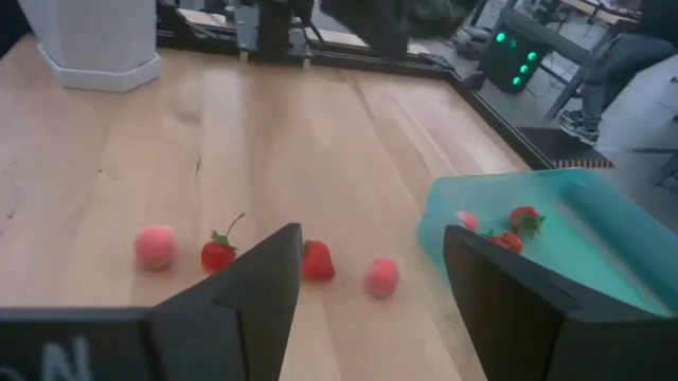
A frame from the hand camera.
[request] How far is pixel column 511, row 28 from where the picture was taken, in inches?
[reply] 126.3 in
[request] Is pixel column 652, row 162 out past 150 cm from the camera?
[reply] yes
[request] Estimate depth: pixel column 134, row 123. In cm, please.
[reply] 39.1 cm
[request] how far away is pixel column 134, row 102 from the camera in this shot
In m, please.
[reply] 0.419 m
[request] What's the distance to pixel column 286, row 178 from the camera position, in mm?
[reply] 387 mm
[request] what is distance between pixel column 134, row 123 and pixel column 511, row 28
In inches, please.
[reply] 144.4 in
